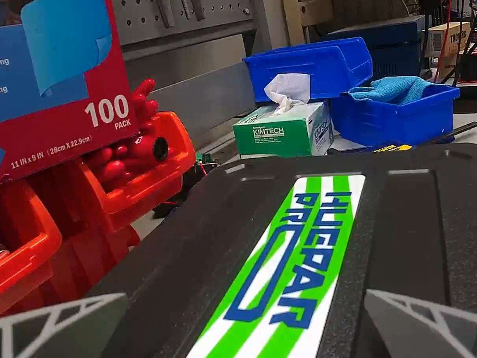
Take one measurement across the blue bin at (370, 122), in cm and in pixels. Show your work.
Real span ≈ 18.1 cm
Opposite edges: (334, 125), (453, 110)
Span in pixels = √((453 - 334)² + (125 - 110)²) = 120 px
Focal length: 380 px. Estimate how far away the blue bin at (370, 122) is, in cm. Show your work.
Depth = focal length · real span / span in pixels = 380 · 18.1 / 120 = 57.3 cm
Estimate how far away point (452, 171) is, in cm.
20.2
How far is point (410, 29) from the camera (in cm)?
79.7
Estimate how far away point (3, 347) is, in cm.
7.2
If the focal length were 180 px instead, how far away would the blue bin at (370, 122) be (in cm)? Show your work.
Depth = focal length · real span / span in pixels = 180 · 18.1 / 120 = 27.2 cm
